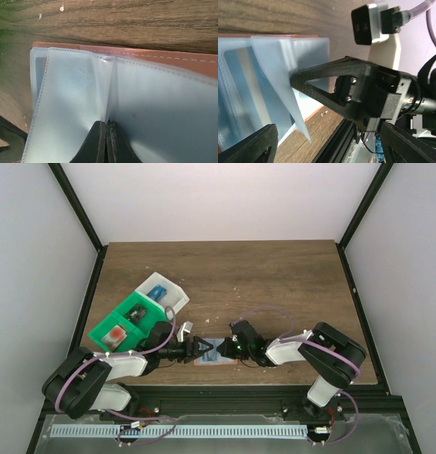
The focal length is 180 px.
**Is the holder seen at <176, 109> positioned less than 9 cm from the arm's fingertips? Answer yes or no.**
yes

